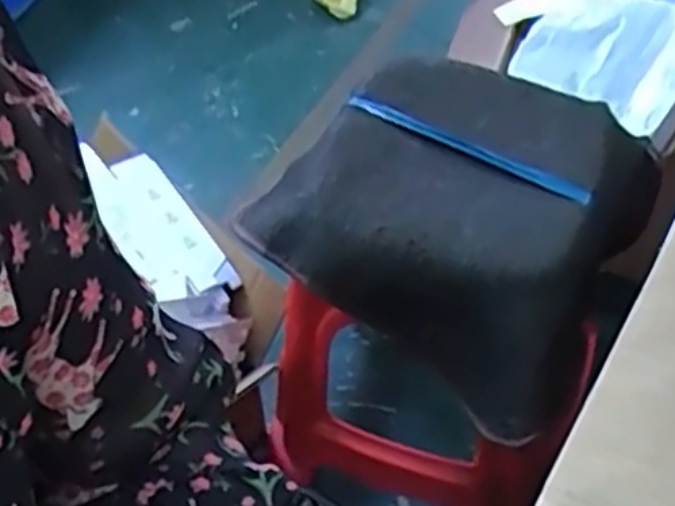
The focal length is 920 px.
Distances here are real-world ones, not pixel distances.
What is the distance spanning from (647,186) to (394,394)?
0.490 m

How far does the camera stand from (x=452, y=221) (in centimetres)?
86.6

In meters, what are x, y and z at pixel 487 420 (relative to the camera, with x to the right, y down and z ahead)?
(0.141, 0.157, 0.860)

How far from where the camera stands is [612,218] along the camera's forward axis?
0.930 m

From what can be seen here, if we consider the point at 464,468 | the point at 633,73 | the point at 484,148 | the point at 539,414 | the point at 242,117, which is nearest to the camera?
the point at 539,414

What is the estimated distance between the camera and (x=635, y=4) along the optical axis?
1268mm

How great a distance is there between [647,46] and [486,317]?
574 mm

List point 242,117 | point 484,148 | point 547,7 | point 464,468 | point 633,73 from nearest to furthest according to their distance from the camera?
1. point 484,148
2. point 464,468
3. point 633,73
4. point 547,7
5. point 242,117

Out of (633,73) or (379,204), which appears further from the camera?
(633,73)

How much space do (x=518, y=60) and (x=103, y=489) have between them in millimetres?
1146

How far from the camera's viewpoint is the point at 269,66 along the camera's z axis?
5.890 feet

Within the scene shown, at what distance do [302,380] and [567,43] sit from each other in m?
0.626

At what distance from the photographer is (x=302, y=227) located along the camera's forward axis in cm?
87.9

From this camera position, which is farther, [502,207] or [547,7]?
[547,7]

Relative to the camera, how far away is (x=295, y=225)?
0.881 m

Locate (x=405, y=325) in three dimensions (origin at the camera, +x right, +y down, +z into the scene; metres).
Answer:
(0.064, 0.068, 0.860)

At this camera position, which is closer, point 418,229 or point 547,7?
point 418,229

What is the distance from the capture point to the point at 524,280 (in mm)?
819

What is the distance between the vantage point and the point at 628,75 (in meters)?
1.248

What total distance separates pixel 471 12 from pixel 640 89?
38.4cm

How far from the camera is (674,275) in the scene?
50.0 cm

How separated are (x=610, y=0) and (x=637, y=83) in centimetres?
14.9

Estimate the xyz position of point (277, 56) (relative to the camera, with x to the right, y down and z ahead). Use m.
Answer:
(-0.119, -0.395, 1.842)
